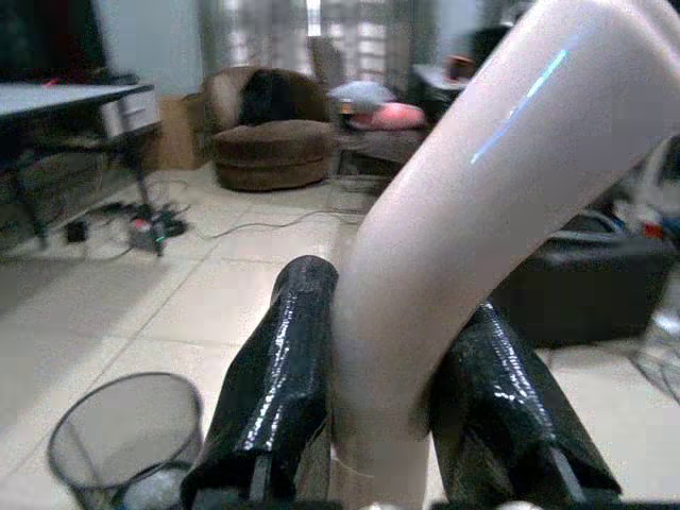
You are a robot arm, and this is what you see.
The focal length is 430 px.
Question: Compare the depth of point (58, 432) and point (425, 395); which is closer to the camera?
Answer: point (425, 395)

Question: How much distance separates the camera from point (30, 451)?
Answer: 92.8 centimeters

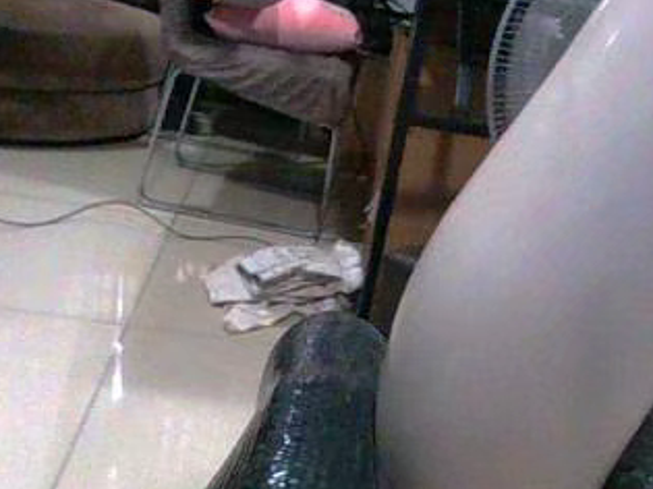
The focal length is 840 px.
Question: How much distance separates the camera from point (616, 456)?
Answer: 6.3 centimeters

